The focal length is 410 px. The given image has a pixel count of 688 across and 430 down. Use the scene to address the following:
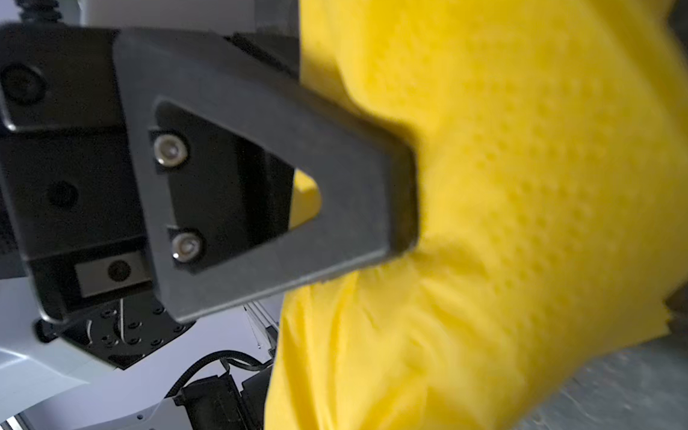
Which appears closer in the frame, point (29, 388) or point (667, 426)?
point (667, 426)

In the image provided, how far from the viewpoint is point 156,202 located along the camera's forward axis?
0.099 meters

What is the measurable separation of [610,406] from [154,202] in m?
0.121

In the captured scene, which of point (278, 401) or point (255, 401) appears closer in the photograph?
point (278, 401)

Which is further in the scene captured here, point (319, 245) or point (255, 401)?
point (255, 401)

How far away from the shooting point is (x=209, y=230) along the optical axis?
0.101m

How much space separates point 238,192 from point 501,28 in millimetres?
71

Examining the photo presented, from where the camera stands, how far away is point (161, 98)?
90mm

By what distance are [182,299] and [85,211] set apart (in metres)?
0.032

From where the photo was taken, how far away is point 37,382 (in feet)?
0.677

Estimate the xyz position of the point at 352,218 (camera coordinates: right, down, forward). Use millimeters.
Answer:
(1, 1, 62)

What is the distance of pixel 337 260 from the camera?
6.7 centimetres

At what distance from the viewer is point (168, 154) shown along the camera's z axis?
9.5 cm

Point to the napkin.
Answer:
[525,186]

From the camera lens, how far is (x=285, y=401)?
0.314 ft

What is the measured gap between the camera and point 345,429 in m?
0.078

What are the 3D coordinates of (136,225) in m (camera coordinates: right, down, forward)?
(-0.055, 0.003, 0.111)
